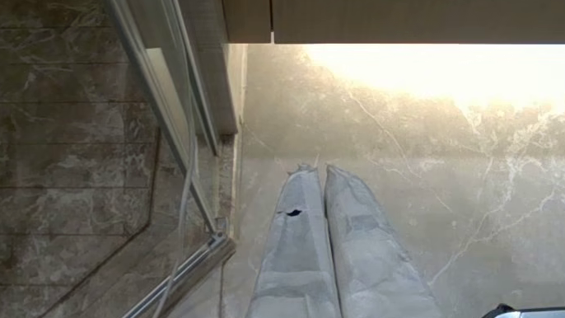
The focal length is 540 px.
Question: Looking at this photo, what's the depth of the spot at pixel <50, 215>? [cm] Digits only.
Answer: 73.4

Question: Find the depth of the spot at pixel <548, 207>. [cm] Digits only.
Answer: 78.9

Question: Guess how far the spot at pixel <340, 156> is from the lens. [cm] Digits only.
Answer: 82.0

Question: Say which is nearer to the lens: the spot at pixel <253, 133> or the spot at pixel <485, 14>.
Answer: spot at pixel <485, 14>

